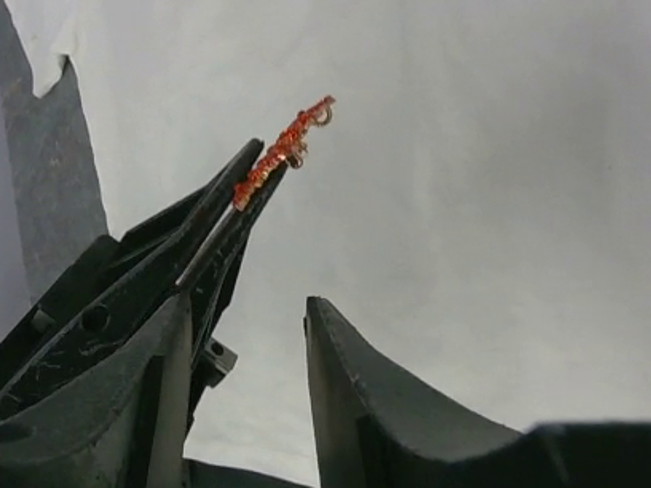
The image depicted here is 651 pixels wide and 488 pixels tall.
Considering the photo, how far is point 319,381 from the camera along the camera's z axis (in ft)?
0.390

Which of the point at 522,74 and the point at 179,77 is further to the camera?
the point at 179,77

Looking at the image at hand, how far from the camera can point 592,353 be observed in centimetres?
30.4

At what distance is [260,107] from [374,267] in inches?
5.32

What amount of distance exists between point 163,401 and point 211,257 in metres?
0.112

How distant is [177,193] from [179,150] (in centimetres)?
3.6

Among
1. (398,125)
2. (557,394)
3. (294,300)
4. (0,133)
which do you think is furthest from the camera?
(0,133)

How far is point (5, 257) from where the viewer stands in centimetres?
79.7

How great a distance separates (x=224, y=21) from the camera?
0.430 m

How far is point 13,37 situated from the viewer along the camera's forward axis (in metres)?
0.675

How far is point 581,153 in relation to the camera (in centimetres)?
29.1

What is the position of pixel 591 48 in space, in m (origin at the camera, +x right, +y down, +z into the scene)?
(0.114, -0.085, 0.280)

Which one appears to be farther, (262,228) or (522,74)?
(262,228)

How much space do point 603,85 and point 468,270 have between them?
11.1cm

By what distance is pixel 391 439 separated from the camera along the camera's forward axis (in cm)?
6.7

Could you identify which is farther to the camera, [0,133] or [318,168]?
[0,133]

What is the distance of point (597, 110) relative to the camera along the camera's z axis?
0.283 meters

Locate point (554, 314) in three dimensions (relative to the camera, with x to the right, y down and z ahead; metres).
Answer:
(0.109, 0.034, 0.313)

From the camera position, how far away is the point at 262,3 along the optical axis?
1.323 feet

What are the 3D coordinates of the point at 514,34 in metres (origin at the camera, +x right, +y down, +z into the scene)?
(0.088, -0.099, 0.300)

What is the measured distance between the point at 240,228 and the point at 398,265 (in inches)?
6.86

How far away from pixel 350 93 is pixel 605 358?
0.633 feet

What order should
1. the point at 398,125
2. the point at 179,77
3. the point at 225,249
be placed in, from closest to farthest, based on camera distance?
the point at 225,249 < the point at 398,125 < the point at 179,77
